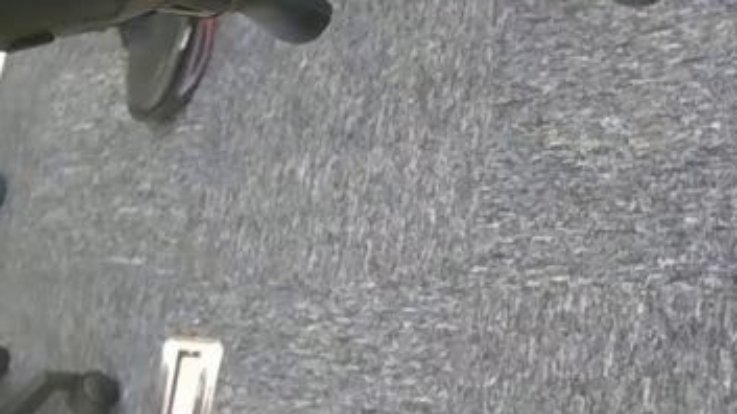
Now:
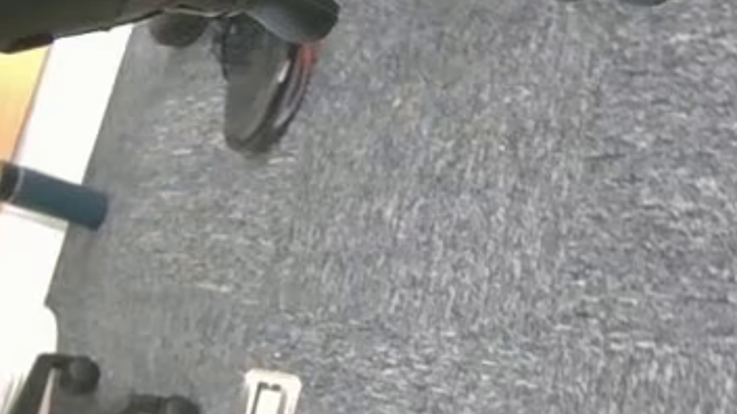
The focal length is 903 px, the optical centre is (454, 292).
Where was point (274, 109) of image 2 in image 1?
[178, 78]
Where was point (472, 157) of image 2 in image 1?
[382, 112]
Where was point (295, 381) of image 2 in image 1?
[216, 346]
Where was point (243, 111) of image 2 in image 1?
[145, 82]
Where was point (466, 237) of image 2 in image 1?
[380, 190]
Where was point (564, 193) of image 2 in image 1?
[474, 140]
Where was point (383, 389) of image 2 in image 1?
[306, 345]
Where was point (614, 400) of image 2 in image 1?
[533, 334]
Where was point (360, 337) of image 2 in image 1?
[279, 297]
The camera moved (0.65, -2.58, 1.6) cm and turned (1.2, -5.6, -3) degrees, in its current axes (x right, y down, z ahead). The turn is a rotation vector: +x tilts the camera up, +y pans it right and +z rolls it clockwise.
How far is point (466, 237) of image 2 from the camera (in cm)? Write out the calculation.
Match in image 1: (380, 190)
Lens distortion: small
Without the rotation = (380, 190) rotated by (-1.2, 5.6, 3) degrees = (473, 208)
Shift in y = 208 − 237 = -29 px
Pixels from centre = 208 − 292 = -84 px
Depth = (focal length × move down − pixels from centre × move ahead) ÷ shift = (903 × (-2.58) − (-84) × 1.6) ÷ (-29) = (-2329.74 − (-134.4)) ÷ (-29) = -2195.34 ÷ (-29) = 75.7 cm
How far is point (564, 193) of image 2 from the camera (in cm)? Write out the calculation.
Match in image 1: (474, 140)
Lens distortion: small
Without the rotation = (474, 140) rotated by (-1.2, 5.6, 3) degrees = (570, 162)
Shift in y = 162 − 193 = -31 px
Pixels from centre = 162 − 292 = -130 px
Depth = (focal length × move down − pixels from centre × move ahead) ÷ shift = (903 × (-2.58) − (-130) × 1.6) ÷ (-31) = (-2329.74 − (-208)) ÷ (-31) = -2121.74 ÷ (-31) = 68.4 cm
